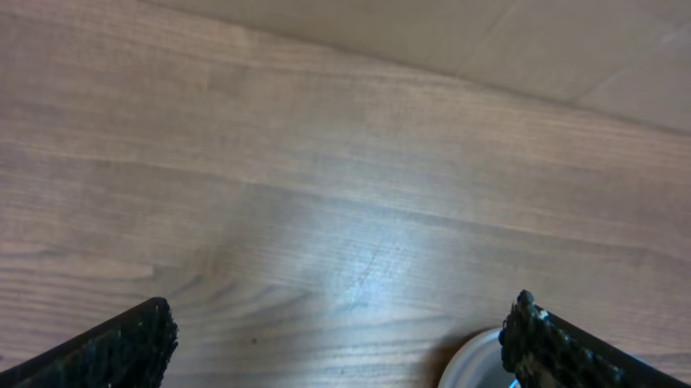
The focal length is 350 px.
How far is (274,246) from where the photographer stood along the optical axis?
31.8 cm

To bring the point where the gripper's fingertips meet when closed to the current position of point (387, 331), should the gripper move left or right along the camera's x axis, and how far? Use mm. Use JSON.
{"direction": "right", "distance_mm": 37}

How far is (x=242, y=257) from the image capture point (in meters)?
0.311

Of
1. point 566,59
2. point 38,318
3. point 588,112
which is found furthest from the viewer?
point 588,112

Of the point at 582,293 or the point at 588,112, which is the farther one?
the point at 588,112

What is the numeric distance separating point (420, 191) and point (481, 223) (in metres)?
0.070

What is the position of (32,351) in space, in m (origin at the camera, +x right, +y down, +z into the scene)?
(-0.242, 0.121, 0.268)

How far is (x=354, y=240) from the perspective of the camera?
331 mm

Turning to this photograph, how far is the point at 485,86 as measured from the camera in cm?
40.0

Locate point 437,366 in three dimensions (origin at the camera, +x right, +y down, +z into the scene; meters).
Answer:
(0.082, 0.155, 0.314)

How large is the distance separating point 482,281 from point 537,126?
19.3cm

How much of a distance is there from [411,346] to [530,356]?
247mm

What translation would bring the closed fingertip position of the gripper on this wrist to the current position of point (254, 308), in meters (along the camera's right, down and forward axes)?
(-0.079, 0.065, 0.206)

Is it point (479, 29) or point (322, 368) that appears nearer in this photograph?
point (322, 368)

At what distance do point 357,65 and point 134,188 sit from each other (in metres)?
0.252

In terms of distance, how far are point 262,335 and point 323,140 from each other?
0.189m

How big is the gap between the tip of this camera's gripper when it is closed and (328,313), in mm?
228

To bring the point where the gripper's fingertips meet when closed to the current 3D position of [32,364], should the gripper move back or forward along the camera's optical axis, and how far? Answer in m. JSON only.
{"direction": "back", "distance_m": 0.035}

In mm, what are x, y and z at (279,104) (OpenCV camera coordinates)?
(-69, -92, 354)

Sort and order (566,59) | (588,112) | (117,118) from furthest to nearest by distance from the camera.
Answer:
(588,112)
(566,59)
(117,118)

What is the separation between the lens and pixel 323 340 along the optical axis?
0.999ft

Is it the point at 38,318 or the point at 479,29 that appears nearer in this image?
the point at 38,318

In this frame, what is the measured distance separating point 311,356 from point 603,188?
1.191ft

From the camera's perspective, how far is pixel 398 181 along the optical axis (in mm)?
354

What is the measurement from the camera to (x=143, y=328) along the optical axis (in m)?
0.082

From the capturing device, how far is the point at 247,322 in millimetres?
298

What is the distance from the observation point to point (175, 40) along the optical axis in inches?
13.90
